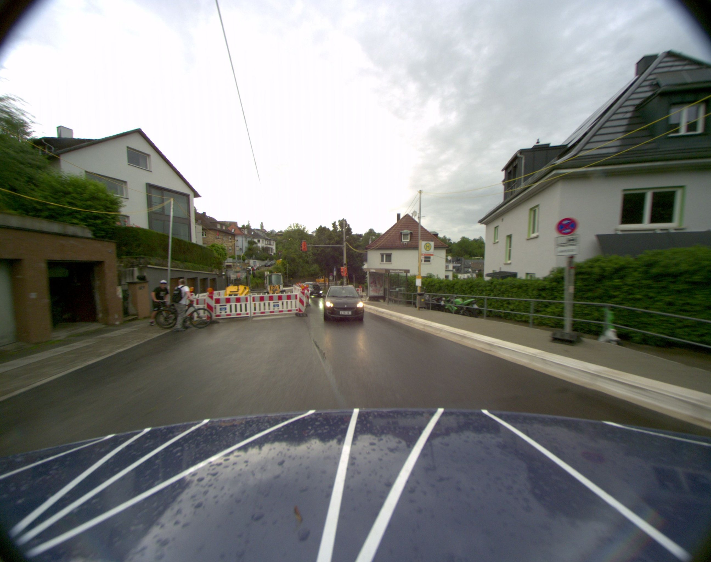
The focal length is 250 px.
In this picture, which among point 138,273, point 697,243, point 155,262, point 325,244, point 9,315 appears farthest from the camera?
point 325,244

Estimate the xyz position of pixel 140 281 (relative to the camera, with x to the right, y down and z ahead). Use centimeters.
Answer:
(-1001, -11, 1158)

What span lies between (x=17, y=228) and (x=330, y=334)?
8.78 metres

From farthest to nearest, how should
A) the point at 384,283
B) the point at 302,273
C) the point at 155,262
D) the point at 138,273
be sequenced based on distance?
the point at 302,273, the point at 384,283, the point at 155,262, the point at 138,273

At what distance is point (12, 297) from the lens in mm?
6181

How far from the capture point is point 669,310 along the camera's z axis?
249 inches

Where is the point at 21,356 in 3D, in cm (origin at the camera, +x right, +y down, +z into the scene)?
(-809, 176, 602)

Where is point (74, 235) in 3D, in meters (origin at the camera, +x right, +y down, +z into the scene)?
(-9.42, -1.61, 8.32)

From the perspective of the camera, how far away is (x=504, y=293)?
1084 centimetres

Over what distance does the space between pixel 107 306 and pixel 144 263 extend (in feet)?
12.4

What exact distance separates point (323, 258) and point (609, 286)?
30294mm

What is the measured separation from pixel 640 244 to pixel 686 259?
262cm

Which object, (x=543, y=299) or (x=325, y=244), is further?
(x=325, y=244)

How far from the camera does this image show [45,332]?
6774mm

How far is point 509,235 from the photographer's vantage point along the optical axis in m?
14.3

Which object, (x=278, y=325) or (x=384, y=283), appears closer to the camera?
(x=278, y=325)

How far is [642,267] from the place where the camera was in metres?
6.75

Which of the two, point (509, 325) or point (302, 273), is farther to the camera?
point (302, 273)

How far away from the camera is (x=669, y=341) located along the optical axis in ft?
20.7

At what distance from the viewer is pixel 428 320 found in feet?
33.2

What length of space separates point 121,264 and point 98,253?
3.57 metres

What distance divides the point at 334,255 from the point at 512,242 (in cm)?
1982

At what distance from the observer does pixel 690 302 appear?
598 centimetres
